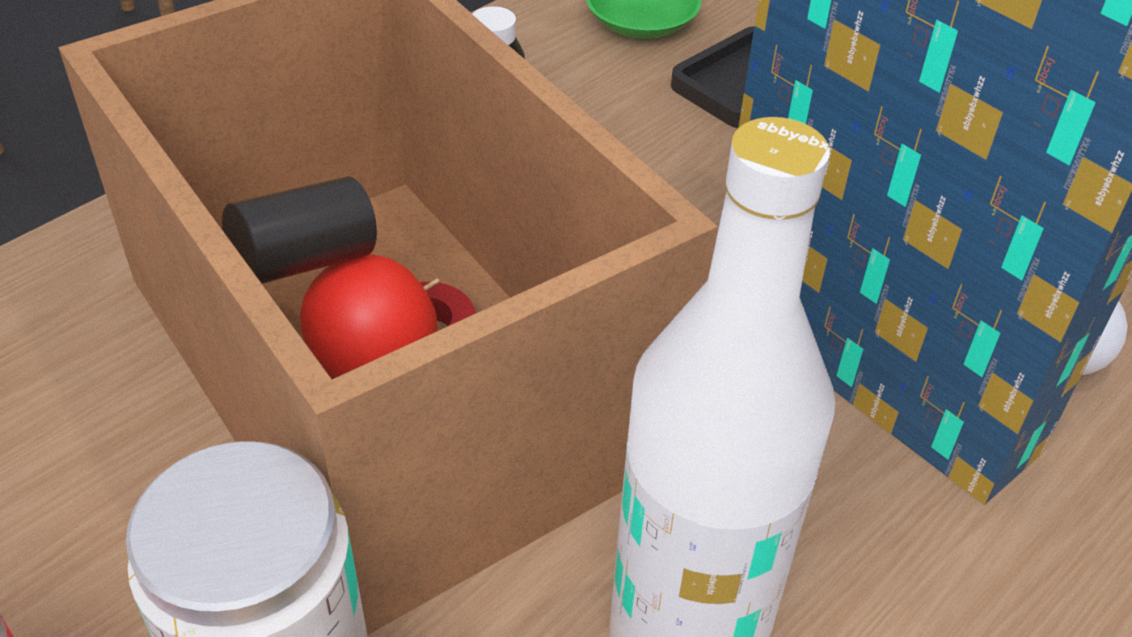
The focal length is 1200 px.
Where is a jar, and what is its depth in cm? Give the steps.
Pixel: (243, 548)
Edges: (126, 539), (348, 539)
Size in the image = 348 − 126 = 222 px
Actual size ≈ 8.3 cm
Depth = focal length × actual size / size in the image = 1200 × 8.3 / 222 = 44.9 cm
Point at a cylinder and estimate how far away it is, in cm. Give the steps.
Pixel: (302, 228)
Edges: (290, 189), (310, 270)
Size in the image = √((310 − 290)² + (270 − 189)²) = 83 px
Actual size ≈ 4.2 cm
Depth = focal length × actual size / size in the image = 1200 × 4.2 / 83 = 60.7 cm
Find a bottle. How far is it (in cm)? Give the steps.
Pixel: (729, 413)
Edges: (636, 371), (833, 391)
Size in the image = √((833 − 636)² + (391 − 371)²) = 198 px
Actual size ≈ 7.3 cm
Depth = focal length × actual size / size in the image = 1200 × 7.3 / 198 = 44.2 cm
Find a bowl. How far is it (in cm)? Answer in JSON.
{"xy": [644, 16], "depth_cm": 97.3}
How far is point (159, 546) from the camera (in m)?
0.450
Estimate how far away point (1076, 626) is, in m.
0.596
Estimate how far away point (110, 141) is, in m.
0.610
